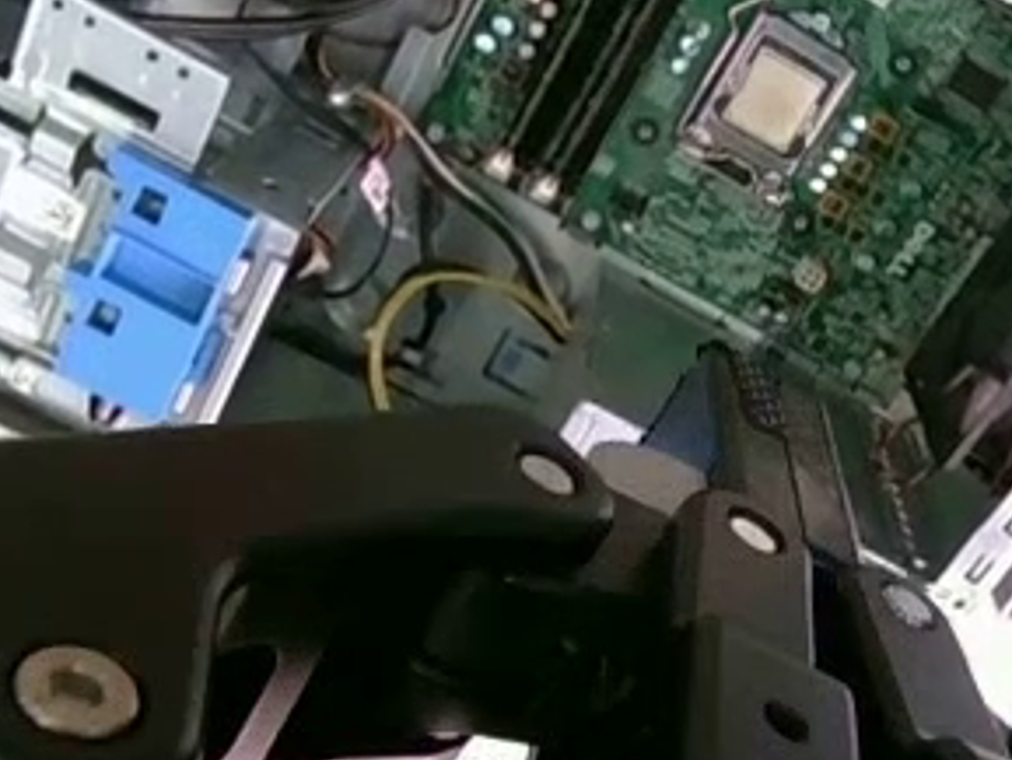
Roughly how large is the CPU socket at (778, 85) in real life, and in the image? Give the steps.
Physical span ≈ 6.1 cm
Endpoints: (725, 170), (809, 37)
Span in the image = sqrt((809 - 725)^2 + (170 - 37)^2) = 157 px
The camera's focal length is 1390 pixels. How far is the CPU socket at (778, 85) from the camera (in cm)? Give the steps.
Distance = focal length * physical span / span in the image = 1390 * 6.1 / 157 = 54.0 cm
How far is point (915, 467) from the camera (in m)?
0.560
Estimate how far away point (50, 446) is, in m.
0.089
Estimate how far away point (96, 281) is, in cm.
43.8
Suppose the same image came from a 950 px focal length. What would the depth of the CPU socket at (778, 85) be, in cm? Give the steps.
Distance = focal length * physical span / span in the image = 950 * 6.1 / 157 = 36.9 cm
